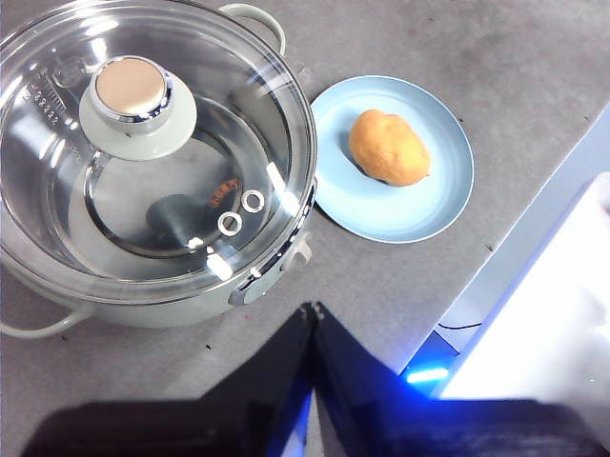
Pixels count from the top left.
In this image, the depth of the steamer at (277, 268) is roughly 339mm.
Of the surface at (515, 92) and the lid at (153, 143), the one with the larger depth is the surface at (515, 92).
In this photo, of the surface at (482, 53) and the surface at (275, 268), the one closer to the camera is the surface at (275, 268).
